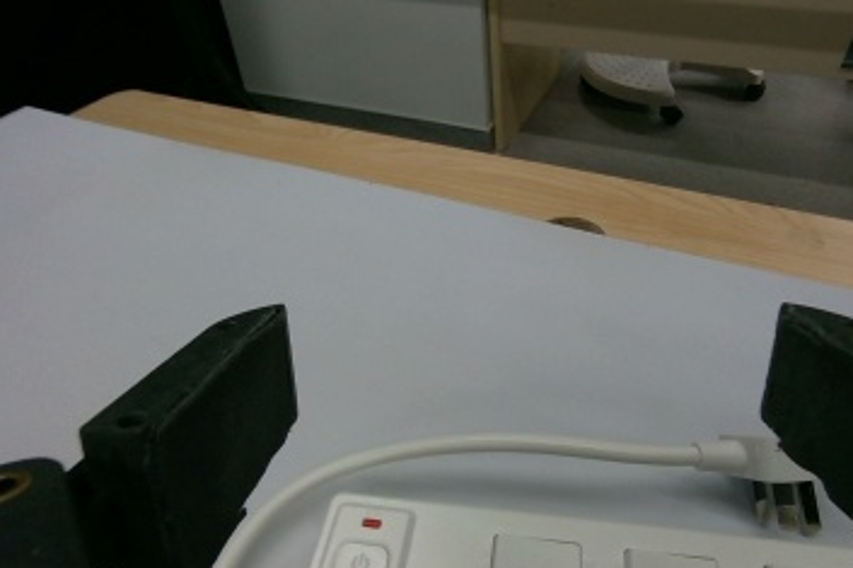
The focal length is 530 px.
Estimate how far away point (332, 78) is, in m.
1.625
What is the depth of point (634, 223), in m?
0.375
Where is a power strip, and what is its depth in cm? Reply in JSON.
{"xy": [387, 537], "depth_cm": 18.2}
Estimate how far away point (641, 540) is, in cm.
17.7
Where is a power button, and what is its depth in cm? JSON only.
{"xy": [356, 557], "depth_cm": 17.8}
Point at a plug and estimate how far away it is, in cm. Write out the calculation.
Location: (747, 458)
Edges: (720, 440), (820, 525)
Size in the image = sqrt((820 - 720)**2 + (525 - 440)**2) = 131 px
Real size ~ 4.8 cm
Depth = focal length * real size / size in the image = 530 * 4.8 / 131 = 19.4 cm
